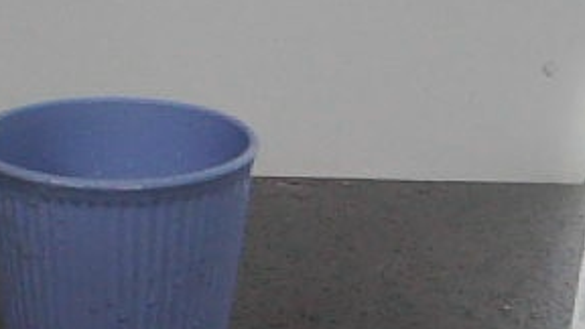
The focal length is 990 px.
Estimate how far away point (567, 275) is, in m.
0.460
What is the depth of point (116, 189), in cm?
24.1
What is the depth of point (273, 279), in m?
0.448
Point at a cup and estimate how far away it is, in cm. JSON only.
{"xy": [112, 275], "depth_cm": 24.6}
